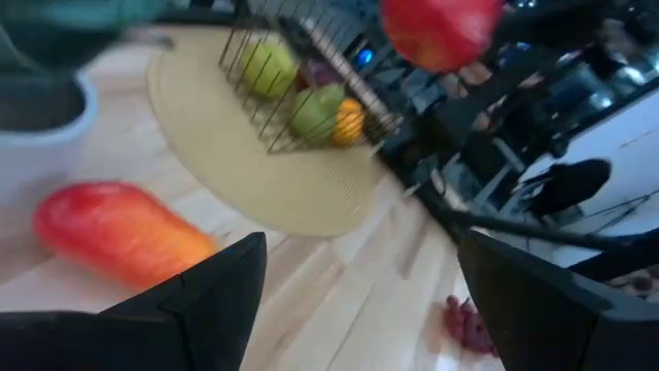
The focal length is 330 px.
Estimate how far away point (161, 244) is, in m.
0.233
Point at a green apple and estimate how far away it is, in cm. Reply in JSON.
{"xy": [266, 57], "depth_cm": 45.0}
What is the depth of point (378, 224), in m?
0.530
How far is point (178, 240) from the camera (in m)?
0.243
